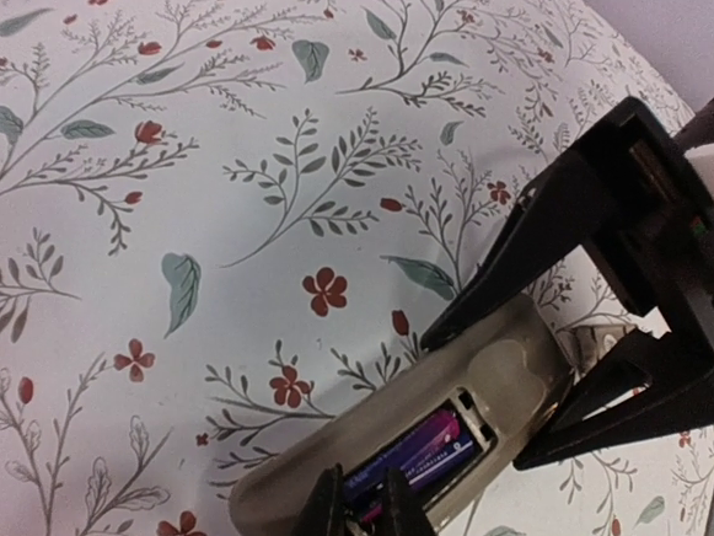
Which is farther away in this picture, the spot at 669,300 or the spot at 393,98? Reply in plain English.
Out of the spot at 669,300 and the spot at 393,98, the one further from the camera is the spot at 393,98.
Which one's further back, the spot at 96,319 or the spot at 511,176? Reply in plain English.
When the spot at 96,319 and the spot at 511,176 are compared by camera distance, the farther is the spot at 511,176.
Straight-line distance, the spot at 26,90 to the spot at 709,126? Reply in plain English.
The 3D distance between the spot at 26,90 and the spot at 709,126 comes to 0.269 meters.
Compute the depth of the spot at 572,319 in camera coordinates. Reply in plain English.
The spot at 572,319 sits 0.181 meters from the camera.
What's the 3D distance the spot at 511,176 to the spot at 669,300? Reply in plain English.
As the crow flies, the spot at 511,176 to the spot at 669,300 is 0.115 meters.
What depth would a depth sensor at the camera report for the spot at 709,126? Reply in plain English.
The spot at 709,126 sits 0.104 meters from the camera.
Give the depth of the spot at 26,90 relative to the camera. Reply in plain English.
Measured from the camera, the spot at 26,90 is 0.132 meters away.
